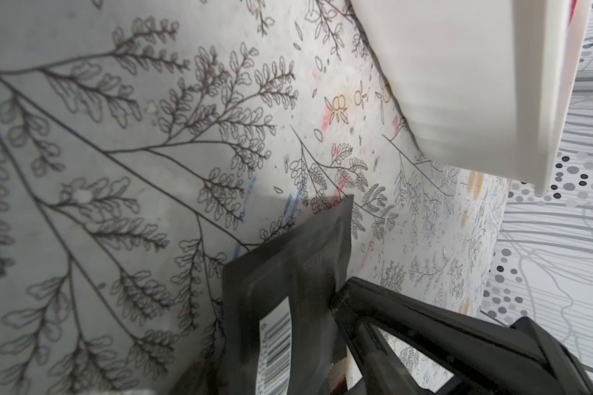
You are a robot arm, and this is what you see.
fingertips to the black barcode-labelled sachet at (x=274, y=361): 1.3cm
